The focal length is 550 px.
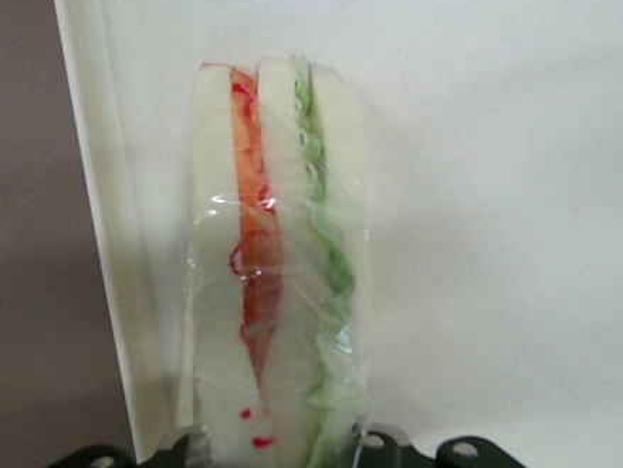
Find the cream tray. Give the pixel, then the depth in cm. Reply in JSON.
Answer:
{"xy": [568, 139], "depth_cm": 18.4}

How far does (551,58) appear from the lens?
179 millimetres

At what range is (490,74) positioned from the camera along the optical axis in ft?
0.596

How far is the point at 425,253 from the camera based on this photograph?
19.5 centimetres

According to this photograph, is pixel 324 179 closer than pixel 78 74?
Yes

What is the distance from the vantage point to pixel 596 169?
185mm

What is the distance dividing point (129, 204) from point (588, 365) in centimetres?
17.6

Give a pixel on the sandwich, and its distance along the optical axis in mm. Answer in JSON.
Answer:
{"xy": [273, 281], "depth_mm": 130}

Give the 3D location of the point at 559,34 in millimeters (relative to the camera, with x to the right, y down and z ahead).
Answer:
(84, -67, 177)

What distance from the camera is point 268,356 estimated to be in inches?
4.88

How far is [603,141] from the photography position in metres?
0.183

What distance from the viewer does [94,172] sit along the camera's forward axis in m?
0.197

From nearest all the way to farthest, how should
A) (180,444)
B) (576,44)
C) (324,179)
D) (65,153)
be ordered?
(180,444), (324,179), (576,44), (65,153)

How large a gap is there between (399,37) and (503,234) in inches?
3.06

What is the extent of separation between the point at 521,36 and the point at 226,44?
10.1cm

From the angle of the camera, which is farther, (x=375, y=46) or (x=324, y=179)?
(x=375, y=46)

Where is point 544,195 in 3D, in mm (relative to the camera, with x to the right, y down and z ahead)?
(82, -14, 188)

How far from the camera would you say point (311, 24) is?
0.184 meters

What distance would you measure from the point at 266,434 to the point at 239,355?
0.058 feet
